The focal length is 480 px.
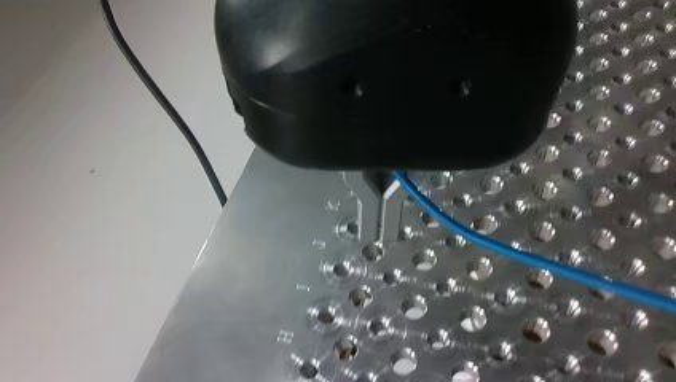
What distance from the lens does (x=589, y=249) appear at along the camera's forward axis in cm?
17.8

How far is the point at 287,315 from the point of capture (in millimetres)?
183

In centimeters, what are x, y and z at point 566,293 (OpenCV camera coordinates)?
(7.8, 3.1, 17.0)

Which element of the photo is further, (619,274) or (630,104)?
(630,104)

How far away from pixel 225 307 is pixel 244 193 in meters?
0.056

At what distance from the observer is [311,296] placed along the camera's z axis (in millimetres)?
186

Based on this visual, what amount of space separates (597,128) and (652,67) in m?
0.050

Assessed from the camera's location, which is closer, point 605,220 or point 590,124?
point 605,220

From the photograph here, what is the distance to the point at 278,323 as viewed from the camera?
0.182 m

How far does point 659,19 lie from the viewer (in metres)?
0.242

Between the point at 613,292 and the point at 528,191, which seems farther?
the point at 528,191

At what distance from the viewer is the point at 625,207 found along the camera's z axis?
0.608 ft

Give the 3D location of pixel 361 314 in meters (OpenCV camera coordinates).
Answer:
(0.007, 0.040, 0.179)

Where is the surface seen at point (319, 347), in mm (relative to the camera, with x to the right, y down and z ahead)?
(-9, 51, 174)

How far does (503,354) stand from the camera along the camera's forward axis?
16.2cm

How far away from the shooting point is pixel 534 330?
0.165 m

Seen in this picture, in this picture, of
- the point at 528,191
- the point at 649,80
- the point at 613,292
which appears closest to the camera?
the point at 613,292

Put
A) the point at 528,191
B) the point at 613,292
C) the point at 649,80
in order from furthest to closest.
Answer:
the point at 649,80, the point at 528,191, the point at 613,292

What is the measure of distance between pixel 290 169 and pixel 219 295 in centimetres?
6.7

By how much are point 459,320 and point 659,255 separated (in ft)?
0.245

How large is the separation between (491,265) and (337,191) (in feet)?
0.238

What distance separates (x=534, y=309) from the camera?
16.9cm

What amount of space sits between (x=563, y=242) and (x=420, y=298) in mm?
58
